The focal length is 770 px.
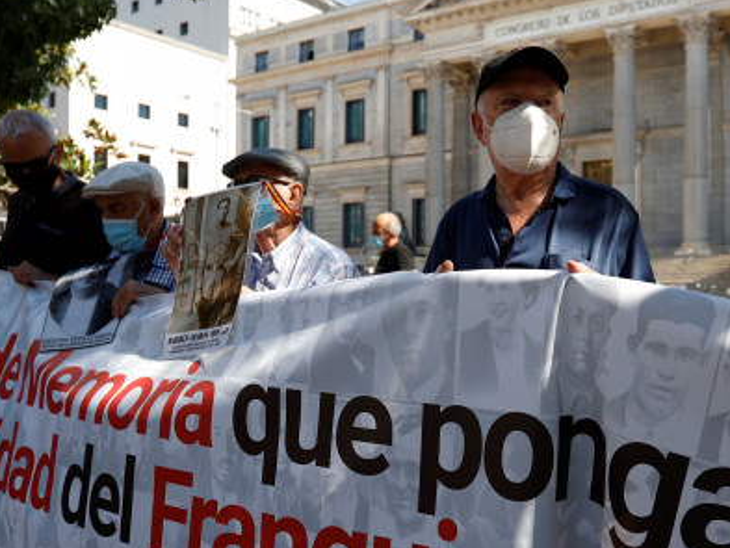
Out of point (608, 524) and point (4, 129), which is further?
point (4, 129)

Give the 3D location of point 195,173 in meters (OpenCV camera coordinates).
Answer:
(-11.97, -7.19, 57.67)

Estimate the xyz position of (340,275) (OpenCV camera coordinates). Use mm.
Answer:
(-92, 10, 3267)

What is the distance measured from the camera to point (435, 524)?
1.80 m

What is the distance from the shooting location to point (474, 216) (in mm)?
2615

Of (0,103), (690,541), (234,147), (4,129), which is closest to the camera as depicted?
(690,541)

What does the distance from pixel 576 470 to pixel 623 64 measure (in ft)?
90.0

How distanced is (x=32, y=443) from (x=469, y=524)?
197 centimetres

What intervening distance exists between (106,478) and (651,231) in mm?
27289

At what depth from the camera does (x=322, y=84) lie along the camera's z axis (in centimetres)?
4014

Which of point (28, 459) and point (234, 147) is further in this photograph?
point (234, 147)

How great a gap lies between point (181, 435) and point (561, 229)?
1.37 m

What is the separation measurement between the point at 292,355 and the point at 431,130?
101ft

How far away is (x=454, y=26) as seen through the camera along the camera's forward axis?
103 ft

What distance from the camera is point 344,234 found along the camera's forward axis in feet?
127

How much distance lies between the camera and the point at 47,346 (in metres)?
3.19

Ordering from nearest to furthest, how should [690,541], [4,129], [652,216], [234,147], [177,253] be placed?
[690,541], [177,253], [4,129], [652,216], [234,147]

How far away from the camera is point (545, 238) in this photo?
2.44 m

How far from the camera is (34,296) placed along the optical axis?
11.4 ft

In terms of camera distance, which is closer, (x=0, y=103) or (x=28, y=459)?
(x=28, y=459)

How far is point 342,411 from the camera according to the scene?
2052 millimetres

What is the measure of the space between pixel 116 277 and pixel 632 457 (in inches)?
90.2

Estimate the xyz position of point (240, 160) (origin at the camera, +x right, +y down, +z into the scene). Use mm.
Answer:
(-509, -472, 3326)
